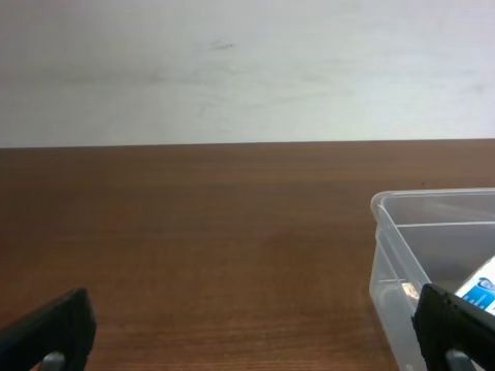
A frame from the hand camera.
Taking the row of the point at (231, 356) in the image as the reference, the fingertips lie above it.
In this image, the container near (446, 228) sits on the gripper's right.
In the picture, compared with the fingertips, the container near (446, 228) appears higher.
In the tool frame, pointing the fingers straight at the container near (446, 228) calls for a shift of 0.166 m right and 0.090 m down.
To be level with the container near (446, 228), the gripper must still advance 0.176 m.
